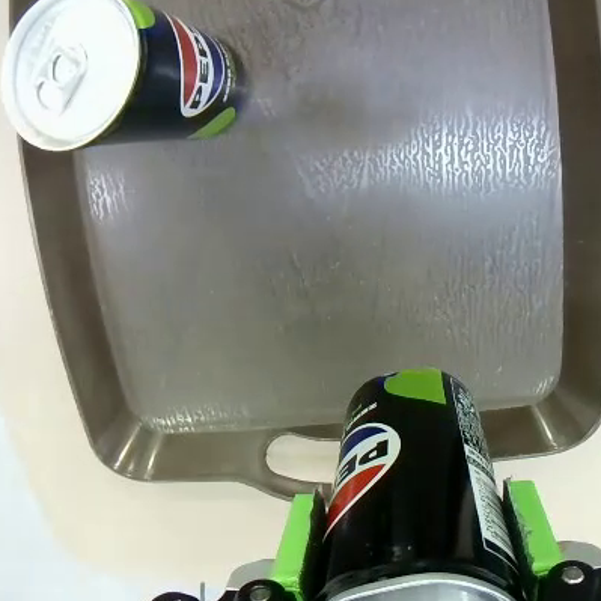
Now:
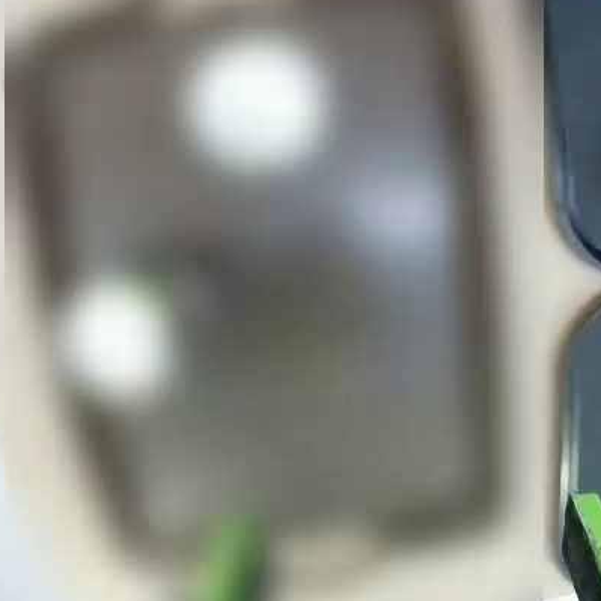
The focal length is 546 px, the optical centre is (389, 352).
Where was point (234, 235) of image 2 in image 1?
[264, 25]
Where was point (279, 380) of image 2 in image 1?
[313, 212]
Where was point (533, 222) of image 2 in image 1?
out of view
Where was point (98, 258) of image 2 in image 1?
hidden
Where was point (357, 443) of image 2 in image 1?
[413, 306]
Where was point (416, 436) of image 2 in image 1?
[492, 300]
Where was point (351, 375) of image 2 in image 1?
[409, 209]
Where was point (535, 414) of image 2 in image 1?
out of view
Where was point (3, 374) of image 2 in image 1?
out of view
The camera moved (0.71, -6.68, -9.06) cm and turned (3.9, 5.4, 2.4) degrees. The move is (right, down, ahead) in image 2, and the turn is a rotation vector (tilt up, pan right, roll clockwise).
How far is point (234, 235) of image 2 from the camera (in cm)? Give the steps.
In image 1: (264, 25)
Lens distortion: too large to triangulate
Depth by eye ≈ 31.8 cm
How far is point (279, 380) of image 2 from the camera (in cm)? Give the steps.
In image 1: (313, 212)
Lens distortion: small
Without the rotation = (313, 212) rotated by (-3.9, -5.4, -2.4) degrees = (256, 253)
Shift in y = 253 - 380 = -127 px
Pixels from centre = 253 - 352 = -99 px
Depth = (focal length × move down - pixels from centre × move ahead) / shift = (546 × (-6.68) - (-99) × (-9.06)) / (-127) = (-3647.28 - 896.94) / (-127) = -4544.22 / (-127) = 35.8 cm
